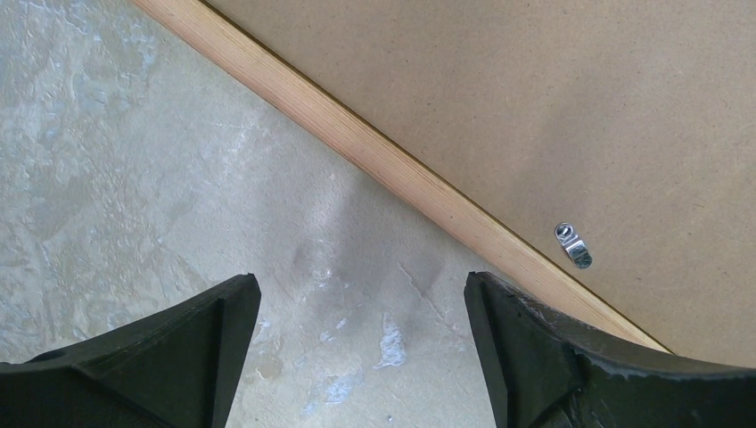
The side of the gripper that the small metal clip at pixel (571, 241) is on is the right.
